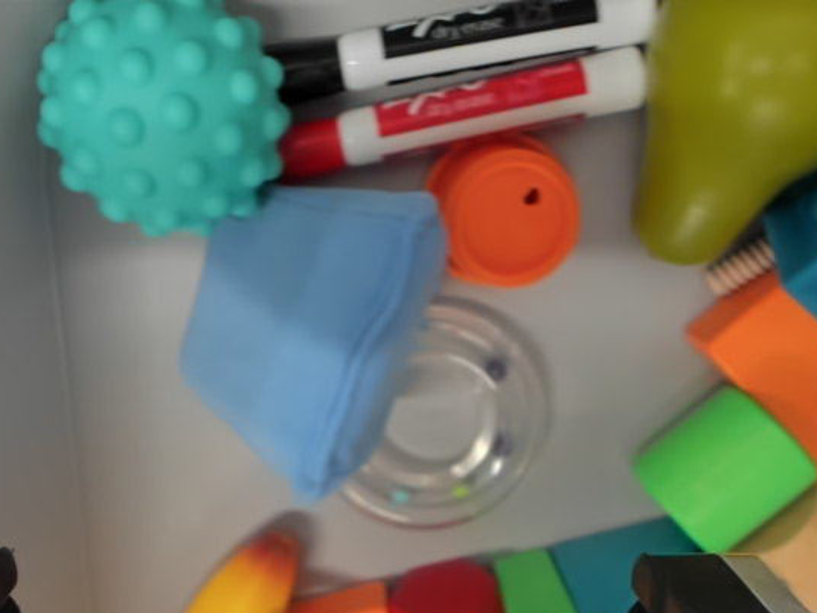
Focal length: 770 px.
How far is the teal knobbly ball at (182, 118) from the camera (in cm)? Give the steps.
Real size ≈ 6.5 cm
Edges: (40, 118), (288, 118)
Apparent size = 288 − 40 = 248 px
Depth = focal length × real size / apparent size = 770 × 6.5 / 248 = 20.2 cm
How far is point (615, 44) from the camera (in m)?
0.233
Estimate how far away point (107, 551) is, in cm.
28.9
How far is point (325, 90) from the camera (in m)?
0.238
